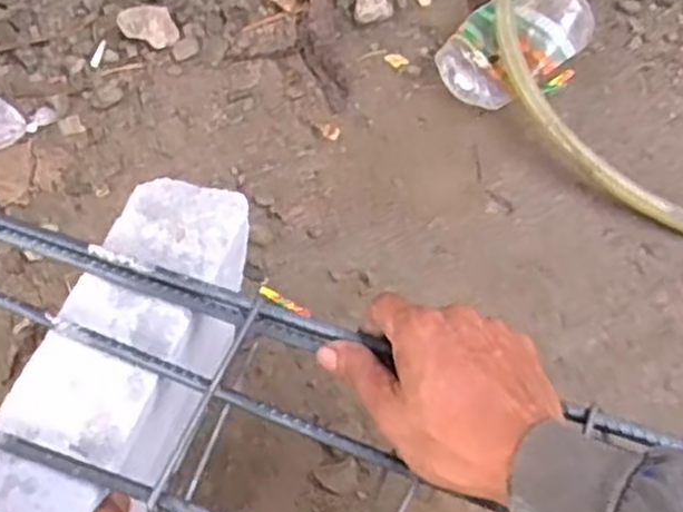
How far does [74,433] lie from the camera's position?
0.454 m

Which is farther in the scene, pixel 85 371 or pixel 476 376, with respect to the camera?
pixel 85 371

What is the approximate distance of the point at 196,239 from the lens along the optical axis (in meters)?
0.525

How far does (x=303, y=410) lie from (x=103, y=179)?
0.295 m

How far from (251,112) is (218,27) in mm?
119

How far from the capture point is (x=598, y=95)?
877 millimetres

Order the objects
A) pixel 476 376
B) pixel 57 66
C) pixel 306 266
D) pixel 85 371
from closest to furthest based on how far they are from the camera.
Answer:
pixel 476 376 < pixel 85 371 < pixel 306 266 < pixel 57 66

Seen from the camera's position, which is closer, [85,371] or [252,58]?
[85,371]

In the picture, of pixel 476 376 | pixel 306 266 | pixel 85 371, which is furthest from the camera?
pixel 306 266

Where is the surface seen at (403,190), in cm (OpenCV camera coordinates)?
(5.9, -6.3, 79.8)

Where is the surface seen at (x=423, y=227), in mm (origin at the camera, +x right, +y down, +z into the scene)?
(77, -27, 783)

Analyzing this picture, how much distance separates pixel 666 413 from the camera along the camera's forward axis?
71.8cm

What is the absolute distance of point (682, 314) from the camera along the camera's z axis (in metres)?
0.758

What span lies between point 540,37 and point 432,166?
0.172m

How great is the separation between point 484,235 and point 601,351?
14.5 cm

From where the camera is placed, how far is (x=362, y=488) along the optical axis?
0.650 m

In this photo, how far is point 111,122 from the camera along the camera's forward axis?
0.811 meters

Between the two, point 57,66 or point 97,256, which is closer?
point 97,256

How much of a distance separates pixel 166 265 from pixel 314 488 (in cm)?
24.5

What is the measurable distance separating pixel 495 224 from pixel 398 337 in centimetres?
37.3

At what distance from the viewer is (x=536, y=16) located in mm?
844

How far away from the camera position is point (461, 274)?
76.0 centimetres

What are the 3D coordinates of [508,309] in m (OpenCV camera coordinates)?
(0.148, 0.048, 0.747)
